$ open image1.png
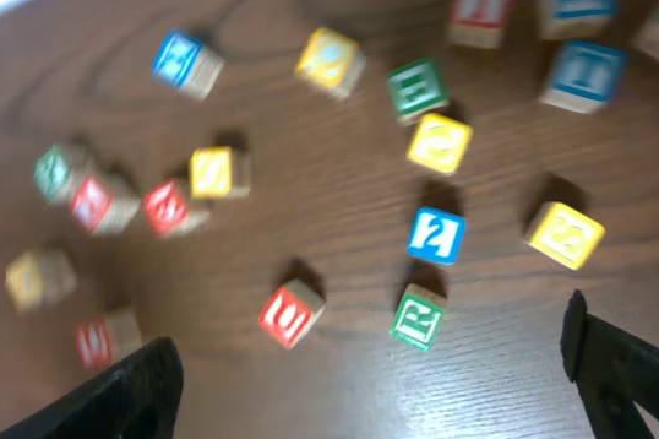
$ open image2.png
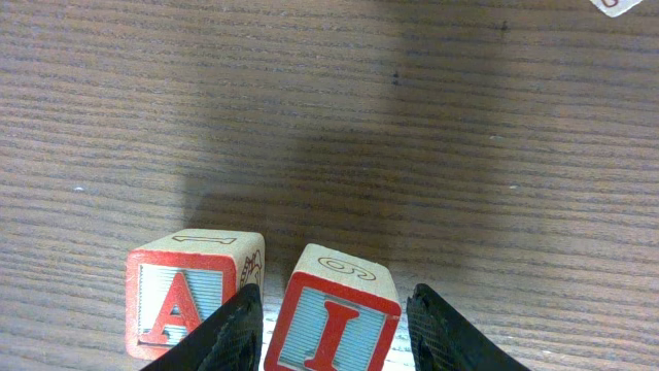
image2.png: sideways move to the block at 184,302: Left by 3.8 centimetres
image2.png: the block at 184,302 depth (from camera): 8.8 centimetres
